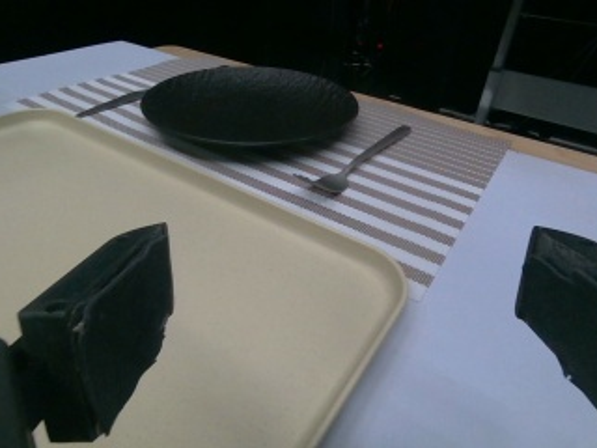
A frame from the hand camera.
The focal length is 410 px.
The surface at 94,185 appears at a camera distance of 0.296 meters.
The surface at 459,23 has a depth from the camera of 1.496 meters.
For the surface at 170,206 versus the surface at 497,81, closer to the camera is the surface at 170,206.
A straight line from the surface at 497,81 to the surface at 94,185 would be 1.610 meters long.
